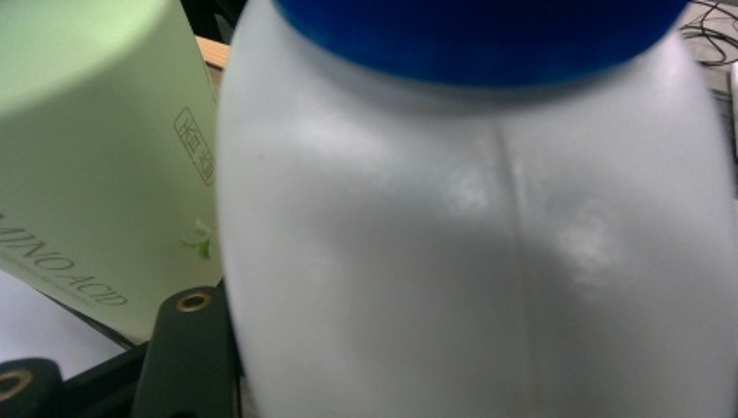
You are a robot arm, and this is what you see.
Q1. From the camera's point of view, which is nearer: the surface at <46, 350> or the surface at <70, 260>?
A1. That would be the surface at <70, 260>.

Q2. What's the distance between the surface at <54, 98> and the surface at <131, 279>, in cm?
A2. They're about 5.8 centimeters apart.

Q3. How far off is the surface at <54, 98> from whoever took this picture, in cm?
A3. Roughly 7.0 centimeters.

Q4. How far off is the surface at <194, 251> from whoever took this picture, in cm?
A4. Around 9.4 centimeters.

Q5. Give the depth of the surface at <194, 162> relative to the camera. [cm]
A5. Looks like 10.4 centimeters.

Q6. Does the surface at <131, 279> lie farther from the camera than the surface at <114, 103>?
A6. Yes

